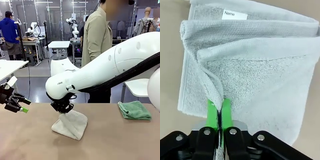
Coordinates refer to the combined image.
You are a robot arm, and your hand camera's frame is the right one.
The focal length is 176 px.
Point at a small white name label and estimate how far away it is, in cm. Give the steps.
Position in the image: (234, 14)
Edge pixels: (223, 14), (247, 14)
Apparent size = 247 - 223 = 24 px
Real size ≈ 3.0 cm
Distance from the camera = focal length × real size / apparent size = 176 × 3.0 / 24 = 22.0 cm
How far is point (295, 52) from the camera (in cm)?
18.9
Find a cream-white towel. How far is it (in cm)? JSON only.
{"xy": [262, 73], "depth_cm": 19.7}
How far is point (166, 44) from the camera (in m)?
0.23
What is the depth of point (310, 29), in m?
0.19
